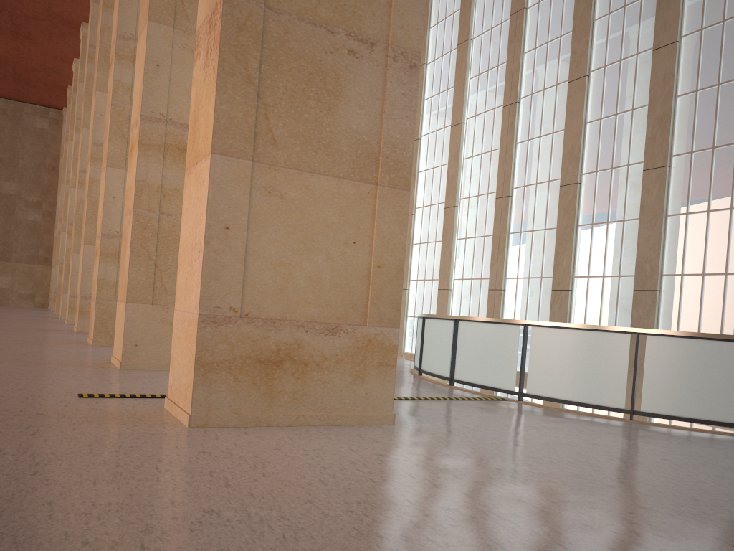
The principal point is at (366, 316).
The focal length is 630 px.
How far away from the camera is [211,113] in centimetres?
820

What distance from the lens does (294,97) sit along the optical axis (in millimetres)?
8649

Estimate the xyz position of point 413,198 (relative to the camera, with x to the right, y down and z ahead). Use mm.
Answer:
(2180, -5510, 29457)

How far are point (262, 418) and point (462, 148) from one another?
67.7 feet

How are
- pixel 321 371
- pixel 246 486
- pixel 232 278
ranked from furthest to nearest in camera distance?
1. pixel 321 371
2. pixel 232 278
3. pixel 246 486

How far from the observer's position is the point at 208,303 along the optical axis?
817 cm

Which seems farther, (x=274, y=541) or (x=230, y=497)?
(x=230, y=497)

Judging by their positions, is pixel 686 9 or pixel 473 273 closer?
pixel 686 9

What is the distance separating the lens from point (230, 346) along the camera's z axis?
27.3 ft

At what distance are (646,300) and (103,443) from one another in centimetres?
1571

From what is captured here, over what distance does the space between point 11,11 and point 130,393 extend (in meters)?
35.8

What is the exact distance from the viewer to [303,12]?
28.4 feet

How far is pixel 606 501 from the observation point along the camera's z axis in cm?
614

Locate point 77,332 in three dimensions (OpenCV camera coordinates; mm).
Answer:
(-11627, 619, 25498)

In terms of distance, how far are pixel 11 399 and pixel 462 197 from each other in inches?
805

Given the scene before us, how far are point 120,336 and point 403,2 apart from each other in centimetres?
940

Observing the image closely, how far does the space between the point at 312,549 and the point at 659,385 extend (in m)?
9.50

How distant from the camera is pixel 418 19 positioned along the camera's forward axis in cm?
950

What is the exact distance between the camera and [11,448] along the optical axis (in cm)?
637

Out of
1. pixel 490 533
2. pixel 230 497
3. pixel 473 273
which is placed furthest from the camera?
pixel 473 273

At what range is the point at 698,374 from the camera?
11.5 metres

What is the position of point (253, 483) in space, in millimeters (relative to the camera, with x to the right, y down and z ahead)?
(-1037, 1515, 5790)

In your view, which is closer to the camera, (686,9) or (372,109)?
(372,109)
